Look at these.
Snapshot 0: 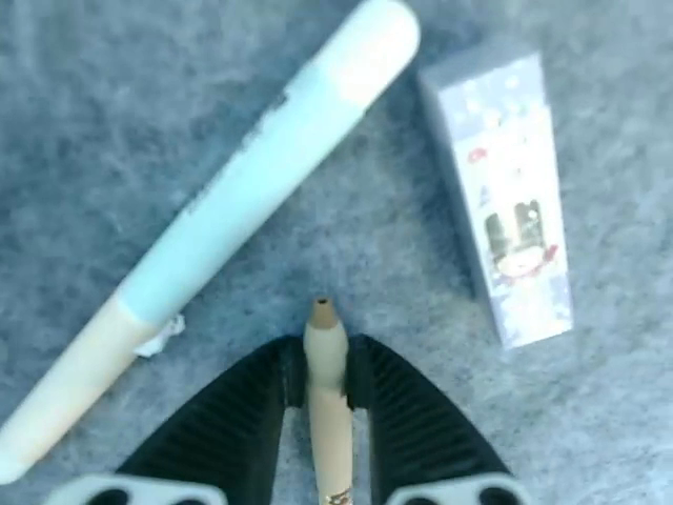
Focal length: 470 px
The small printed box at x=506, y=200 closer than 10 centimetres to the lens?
yes
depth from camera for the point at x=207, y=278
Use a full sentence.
In camera coordinates, the point at x=207, y=278 has a depth of 9.2 centimetres.
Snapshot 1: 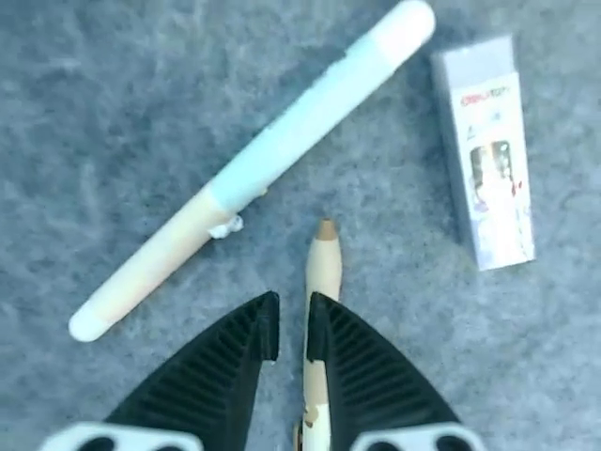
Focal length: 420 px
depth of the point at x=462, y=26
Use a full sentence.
Looking through the camera, the point at x=462, y=26 is about 11.0 centimetres away.
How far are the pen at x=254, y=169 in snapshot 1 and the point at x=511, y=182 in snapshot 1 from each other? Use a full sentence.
As the crow flies, the pen at x=254, y=169 in snapshot 1 to the point at x=511, y=182 in snapshot 1 is 6.7 centimetres.
